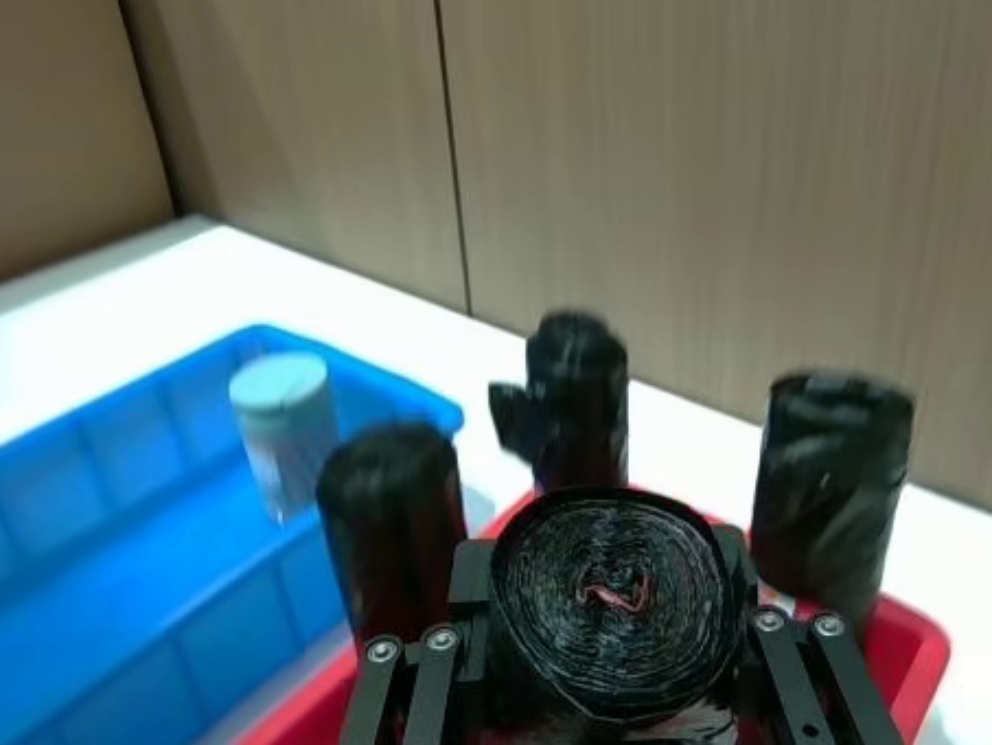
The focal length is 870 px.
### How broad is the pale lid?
around 4.7 centimeters

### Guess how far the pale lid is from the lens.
around 44.0 centimeters

